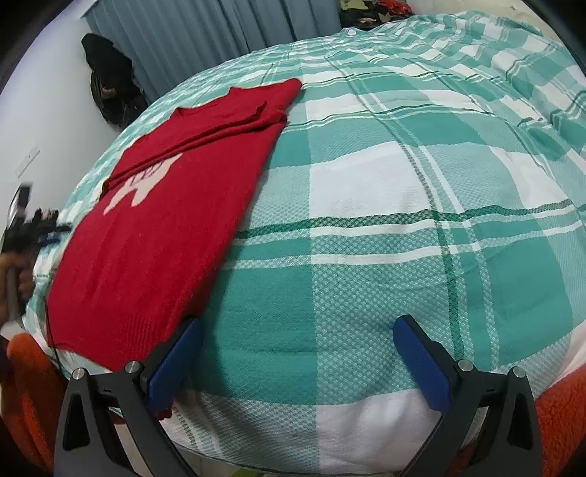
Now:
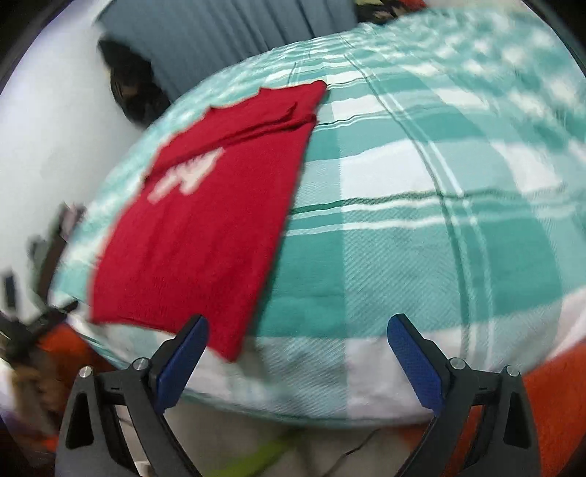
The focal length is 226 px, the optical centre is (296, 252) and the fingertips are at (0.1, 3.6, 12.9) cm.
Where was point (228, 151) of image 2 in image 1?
[186, 156]
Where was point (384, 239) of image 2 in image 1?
[365, 279]
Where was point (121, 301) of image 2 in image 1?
[70, 325]
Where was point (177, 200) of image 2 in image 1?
[127, 211]
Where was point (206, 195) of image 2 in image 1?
[156, 206]
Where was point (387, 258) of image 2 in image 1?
[369, 306]
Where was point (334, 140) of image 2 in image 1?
[305, 143]
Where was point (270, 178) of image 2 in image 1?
[225, 187]
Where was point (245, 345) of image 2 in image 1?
[190, 399]
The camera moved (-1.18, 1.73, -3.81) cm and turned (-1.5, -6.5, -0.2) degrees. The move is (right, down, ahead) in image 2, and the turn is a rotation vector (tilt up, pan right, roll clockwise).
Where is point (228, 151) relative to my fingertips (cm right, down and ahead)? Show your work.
In image 1: (186, 156)
Lens distortion: too large to triangulate
Depth ≈ 28.4 cm
Right of the camera ≈ -9.5 cm
Down from the camera ≈ -14.1 cm
From the fingertips = (right, down, depth) − fingertips = (-9.5, -14.1, 28.4) − (0.1, 3.6, 12.9) = (-9.6, -17.7, 15.5) cm
Between the fingers? no
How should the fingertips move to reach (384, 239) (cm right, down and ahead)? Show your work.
In image 1: (365, 279)
Lens distortion: small
Without the rotation = (365, 279) rotated by (1.5, 6.5, 0.2) degrees = (394, 274)
Shift in y = 274 − 239 = 35 px
Pixels from centre = 274 − 252 = 22 px
Depth = (focal length × move down − pixels from centre × move ahead) ÷ shift = (226 × 1.73 − 22 × (-3.81)) ÷ 35 = (390.98 − (-83.82)) ÷ 35 = 474.8 ÷ 35 = 13.6 cm
Right of the camera ≈ 5.6 cm
Down from the camera ≈ -0.8 cm
From the fingertips = (right, down, depth) − fingertips = (5.6, -0.8, 13.6) − (0.1, 3.6, 12.9) = (5.5, -4.4, 0.7) cm
Between the fingers? no
